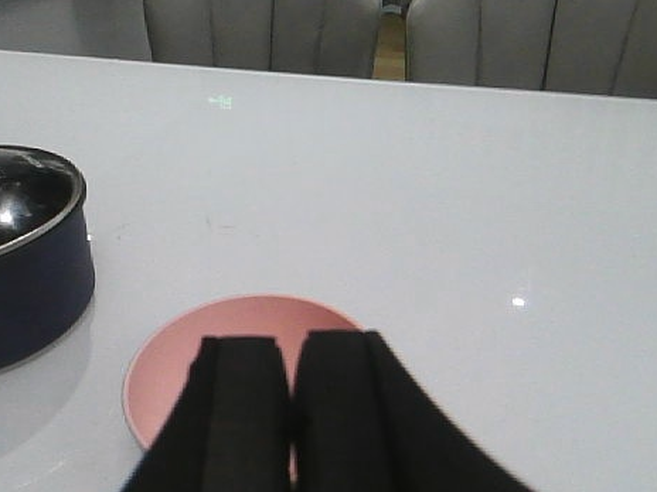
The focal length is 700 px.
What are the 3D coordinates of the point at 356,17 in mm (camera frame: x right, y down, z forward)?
(50, -413, 1243)

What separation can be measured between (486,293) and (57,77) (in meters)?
0.693

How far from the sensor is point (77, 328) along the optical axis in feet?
1.568

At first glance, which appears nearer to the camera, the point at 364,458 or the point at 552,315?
the point at 364,458

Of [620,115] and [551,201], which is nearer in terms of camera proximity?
[551,201]

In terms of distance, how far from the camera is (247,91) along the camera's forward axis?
0.878 meters

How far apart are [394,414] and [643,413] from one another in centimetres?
38.5

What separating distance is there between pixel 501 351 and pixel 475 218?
0.551ft

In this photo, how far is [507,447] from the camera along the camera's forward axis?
0.403 metres

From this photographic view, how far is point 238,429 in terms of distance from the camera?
8.6 centimetres

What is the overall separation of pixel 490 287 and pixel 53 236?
1.015 feet

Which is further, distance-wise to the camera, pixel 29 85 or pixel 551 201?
pixel 29 85

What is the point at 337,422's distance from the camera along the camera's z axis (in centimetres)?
8.9

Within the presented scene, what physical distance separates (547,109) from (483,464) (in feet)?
2.610

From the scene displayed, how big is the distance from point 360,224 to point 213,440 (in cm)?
52.0

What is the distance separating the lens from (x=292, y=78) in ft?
3.010

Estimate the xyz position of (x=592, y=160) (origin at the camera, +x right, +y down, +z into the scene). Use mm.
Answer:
(258, -85, 705)

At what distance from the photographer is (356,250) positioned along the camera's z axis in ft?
1.857

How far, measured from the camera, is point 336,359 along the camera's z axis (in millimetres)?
103

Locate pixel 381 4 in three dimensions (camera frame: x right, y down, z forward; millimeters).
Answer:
(95, -429, 1227)

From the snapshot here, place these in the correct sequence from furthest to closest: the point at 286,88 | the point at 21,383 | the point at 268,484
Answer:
the point at 286,88
the point at 21,383
the point at 268,484

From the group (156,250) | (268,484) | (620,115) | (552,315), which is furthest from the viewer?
(620,115)

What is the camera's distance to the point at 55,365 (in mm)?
448
